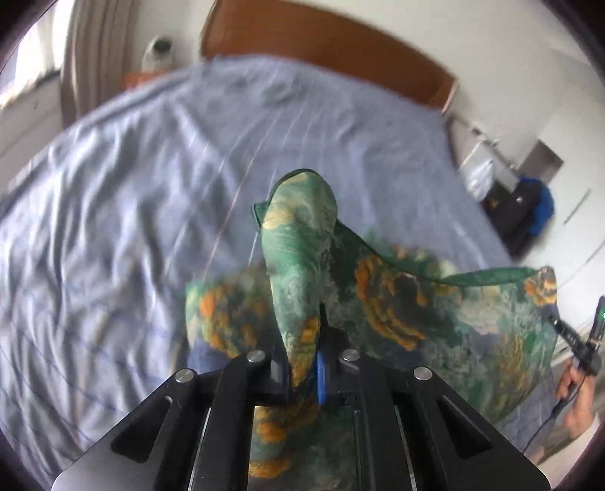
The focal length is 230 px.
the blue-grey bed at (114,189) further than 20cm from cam yes
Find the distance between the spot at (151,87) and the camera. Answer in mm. Estimated at 597mm.
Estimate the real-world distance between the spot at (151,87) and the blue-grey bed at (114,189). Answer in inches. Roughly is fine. Somewhere around 27in.
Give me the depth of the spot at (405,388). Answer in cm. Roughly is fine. That's 6cm.
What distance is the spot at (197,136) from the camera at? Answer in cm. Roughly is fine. About 42cm.
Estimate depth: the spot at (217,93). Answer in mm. Depth: 630mm.
